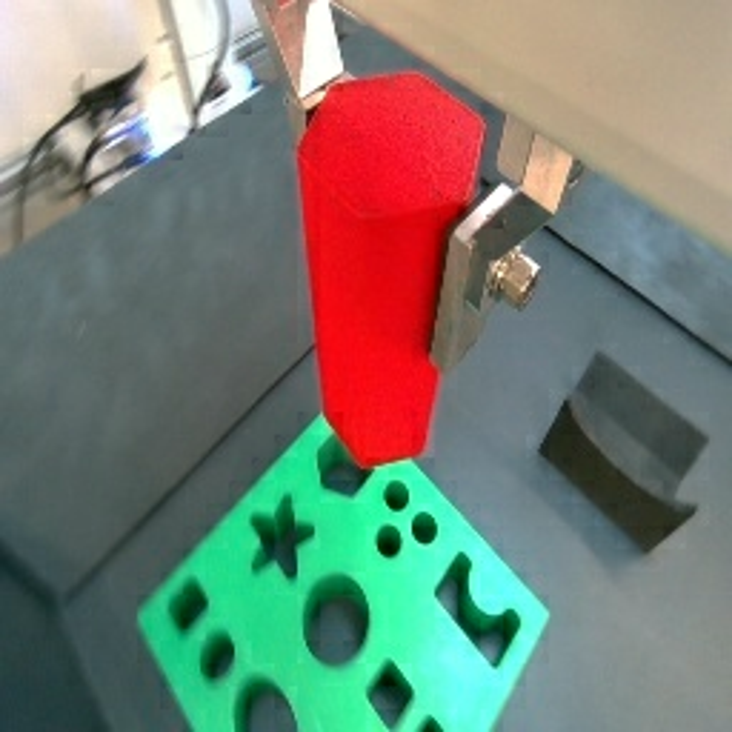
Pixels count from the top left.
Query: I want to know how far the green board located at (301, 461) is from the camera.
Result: 16.0in.
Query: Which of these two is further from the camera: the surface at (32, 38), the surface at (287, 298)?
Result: The surface at (32, 38).
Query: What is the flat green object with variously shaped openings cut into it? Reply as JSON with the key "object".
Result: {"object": "shape-sorting board"}
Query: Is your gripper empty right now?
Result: No, it isn't.
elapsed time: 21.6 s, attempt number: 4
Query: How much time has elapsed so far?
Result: So far, 21.6 s have elapsed.
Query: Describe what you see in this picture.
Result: A metal gripper holds a red hexagonal prism above a green board with differently shaped holes, while a dark block with a curved cutout sits to the right on a grey surface.
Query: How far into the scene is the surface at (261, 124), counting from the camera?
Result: 20.2in.
